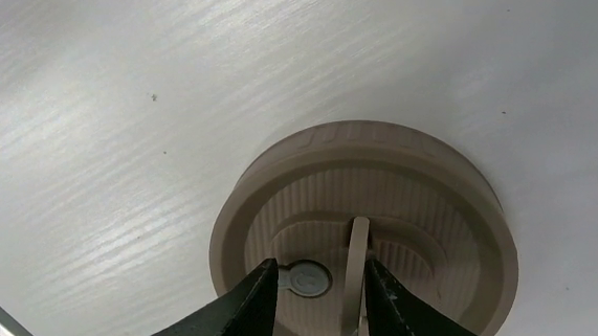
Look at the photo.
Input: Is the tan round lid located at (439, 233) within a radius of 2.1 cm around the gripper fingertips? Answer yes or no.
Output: No.
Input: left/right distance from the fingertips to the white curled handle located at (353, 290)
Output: It's 12 mm to the right.
